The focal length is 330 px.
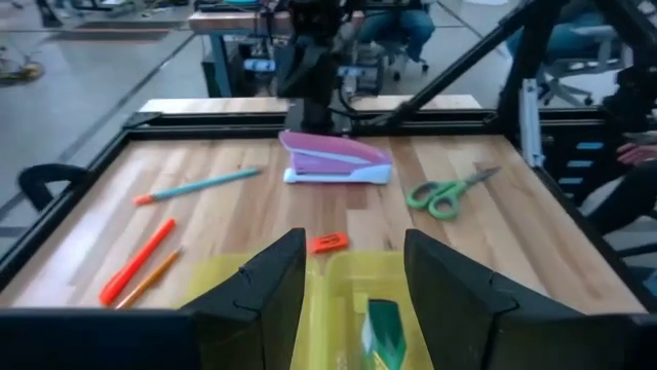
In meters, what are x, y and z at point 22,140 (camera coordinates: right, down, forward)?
(-2.227, -0.345, 2.372)

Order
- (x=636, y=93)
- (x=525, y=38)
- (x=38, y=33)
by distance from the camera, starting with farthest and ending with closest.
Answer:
(x=38, y=33)
(x=636, y=93)
(x=525, y=38)

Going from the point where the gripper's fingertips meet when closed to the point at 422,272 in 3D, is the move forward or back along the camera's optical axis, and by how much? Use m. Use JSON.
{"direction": "back", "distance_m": 0.020}

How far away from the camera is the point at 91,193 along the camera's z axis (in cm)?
51.8

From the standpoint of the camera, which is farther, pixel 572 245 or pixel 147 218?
pixel 147 218

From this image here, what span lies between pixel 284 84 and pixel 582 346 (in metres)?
0.413

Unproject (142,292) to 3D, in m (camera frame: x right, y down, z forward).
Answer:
(-0.218, 0.120, 0.381)

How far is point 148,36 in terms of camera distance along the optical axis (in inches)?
169.59

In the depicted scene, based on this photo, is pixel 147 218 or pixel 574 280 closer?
pixel 574 280

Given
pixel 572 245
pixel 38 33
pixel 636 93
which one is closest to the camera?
pixel 572 245

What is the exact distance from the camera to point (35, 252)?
1.398 ft

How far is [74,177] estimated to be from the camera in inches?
20.12

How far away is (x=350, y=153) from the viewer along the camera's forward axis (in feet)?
1.626

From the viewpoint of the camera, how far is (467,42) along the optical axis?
12.134 ft

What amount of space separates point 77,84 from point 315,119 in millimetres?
3575

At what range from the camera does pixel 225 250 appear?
1.401ft

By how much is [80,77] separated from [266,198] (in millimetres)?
3812

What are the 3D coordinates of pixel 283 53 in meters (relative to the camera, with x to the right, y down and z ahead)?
(-0.058, -0.167, 0.412)

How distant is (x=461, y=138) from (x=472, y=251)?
278 mm

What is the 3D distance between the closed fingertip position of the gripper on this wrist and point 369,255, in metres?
0.276

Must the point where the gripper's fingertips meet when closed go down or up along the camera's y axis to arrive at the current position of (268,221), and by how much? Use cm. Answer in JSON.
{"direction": "down", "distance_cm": 2.8}

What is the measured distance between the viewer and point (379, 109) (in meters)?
0.648

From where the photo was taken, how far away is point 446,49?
3.509m

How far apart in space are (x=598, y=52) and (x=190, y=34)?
4.344 m

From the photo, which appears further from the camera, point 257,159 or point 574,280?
point 257,159

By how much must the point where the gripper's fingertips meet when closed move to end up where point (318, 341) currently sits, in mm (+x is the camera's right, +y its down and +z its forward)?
(-22, 136, 224)

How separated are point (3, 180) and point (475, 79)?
3.498 metres
